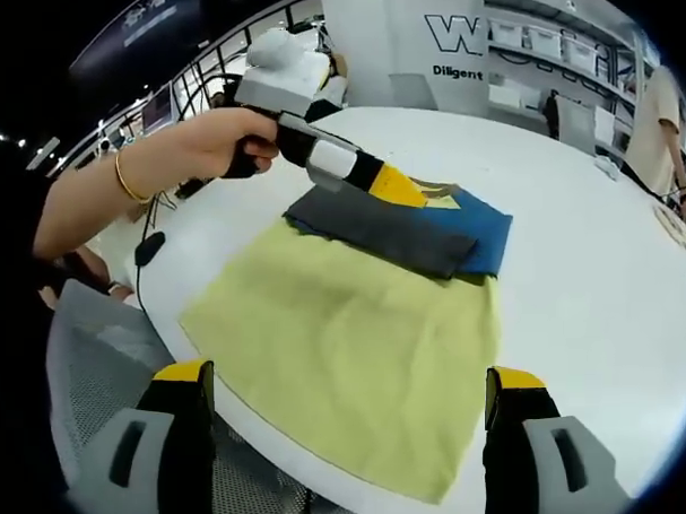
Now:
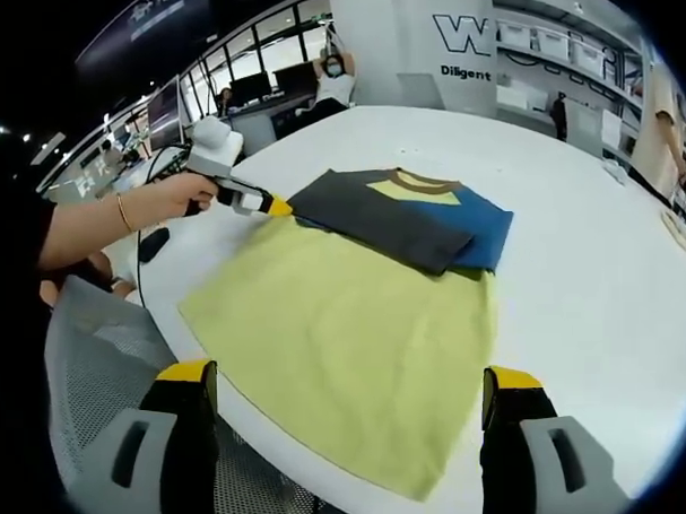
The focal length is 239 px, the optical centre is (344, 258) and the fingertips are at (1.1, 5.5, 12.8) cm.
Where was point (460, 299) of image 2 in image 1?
[465, 304]
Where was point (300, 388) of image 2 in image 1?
[301, 390]
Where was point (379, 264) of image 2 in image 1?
[383, 271]
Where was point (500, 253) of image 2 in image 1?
[501, 257]
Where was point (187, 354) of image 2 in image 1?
[185, 356]
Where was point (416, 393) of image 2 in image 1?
[423, 397]
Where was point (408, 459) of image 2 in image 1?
[417, 462]
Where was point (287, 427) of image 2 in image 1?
[290, 433]
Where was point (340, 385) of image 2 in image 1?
[346, 389]
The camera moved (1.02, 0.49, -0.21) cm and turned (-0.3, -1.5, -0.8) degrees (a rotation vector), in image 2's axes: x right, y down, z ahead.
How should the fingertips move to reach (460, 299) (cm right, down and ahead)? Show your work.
Same point in image 1: (465, 304)
Lens distortion: too large to triangulate
Depth ≈ 22.7 cm
Right of the camera ≈ 12.2 cm
Down from the camera ≈ 4.3 cm
Offset = (right, down, depth) − fingertips = (12.2, 4.3, 22.7) − (1.1, 5.5, 12.8) = (11.1, -1.2, 9.9) cm
Between the fingers? no
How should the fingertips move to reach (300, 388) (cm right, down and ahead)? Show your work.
Same point in image 1: (301, 390)
Lens distortion: too large to triangulate
Depth ≈ 19.1 cm
Right of the camera ≈ -4.0 cm
Down from the camera ≈ 11.7 cm
Offset = (right, down, depth) − fingertips = (-4.0, 11.7, 19.1) − (1.1, 5.5, 12.8) = (-5.1, 6.2, 6.3) cm
Between the fingers? no
